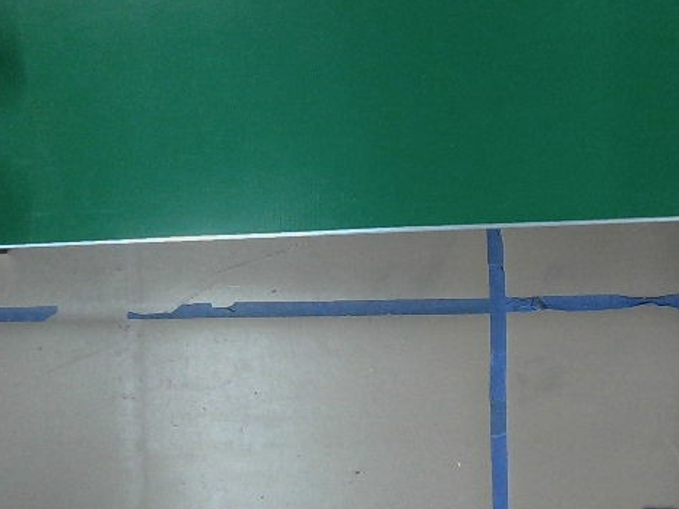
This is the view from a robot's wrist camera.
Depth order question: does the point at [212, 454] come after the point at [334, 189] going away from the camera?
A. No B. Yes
B. Yes
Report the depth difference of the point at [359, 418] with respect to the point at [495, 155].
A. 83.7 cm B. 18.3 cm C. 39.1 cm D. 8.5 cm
D. 8.5 cm
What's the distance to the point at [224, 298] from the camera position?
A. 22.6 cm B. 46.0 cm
B. 46.0 cm
